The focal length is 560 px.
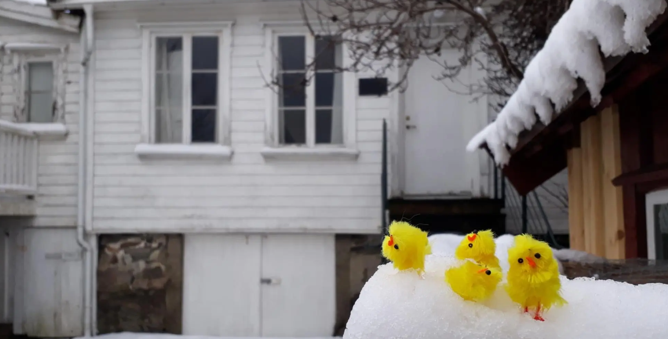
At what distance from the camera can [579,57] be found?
2046mm

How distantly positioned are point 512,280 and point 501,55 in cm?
486

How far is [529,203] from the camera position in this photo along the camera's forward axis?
24.9 ft

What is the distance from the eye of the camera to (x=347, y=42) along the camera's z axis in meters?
6.29

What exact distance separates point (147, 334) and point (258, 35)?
4505 mm

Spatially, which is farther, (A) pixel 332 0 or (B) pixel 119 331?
(B) pixel 119 331

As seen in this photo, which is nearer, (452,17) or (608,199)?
(608,199)

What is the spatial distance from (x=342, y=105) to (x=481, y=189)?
2.21 meters

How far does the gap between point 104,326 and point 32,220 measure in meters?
1.85

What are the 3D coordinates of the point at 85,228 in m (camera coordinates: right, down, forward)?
(-3.51, 0.84, 7.90)

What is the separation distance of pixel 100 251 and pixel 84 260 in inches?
9.9

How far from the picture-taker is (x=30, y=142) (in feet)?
26.1

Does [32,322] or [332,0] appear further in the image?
[32,322]

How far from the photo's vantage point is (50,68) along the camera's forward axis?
8.28 meters

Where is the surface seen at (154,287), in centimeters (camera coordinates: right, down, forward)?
(-255, 168, 795)

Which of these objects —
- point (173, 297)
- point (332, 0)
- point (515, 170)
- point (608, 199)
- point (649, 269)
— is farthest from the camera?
point (173, 297)

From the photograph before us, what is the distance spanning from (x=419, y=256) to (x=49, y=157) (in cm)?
812

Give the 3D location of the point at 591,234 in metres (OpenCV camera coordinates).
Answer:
(1.73, 0.44, 3.75)

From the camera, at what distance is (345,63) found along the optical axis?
7.73 m

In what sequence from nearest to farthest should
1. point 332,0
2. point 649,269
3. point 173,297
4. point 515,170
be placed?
point 649,269 → point 515,170 → point 332,0 → point 173,297

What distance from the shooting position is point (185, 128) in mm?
7900

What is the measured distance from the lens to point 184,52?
26.1 ft

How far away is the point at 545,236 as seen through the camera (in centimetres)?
683
